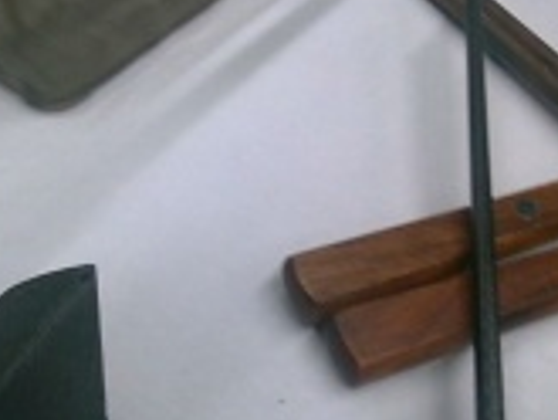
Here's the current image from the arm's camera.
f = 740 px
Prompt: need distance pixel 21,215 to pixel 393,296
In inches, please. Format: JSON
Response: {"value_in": 3.7}

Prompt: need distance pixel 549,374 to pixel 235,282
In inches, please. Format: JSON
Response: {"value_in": 2.9}

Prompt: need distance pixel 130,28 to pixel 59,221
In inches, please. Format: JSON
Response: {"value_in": 2.4}

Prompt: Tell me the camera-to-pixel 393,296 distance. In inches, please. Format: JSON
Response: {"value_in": 6.3}

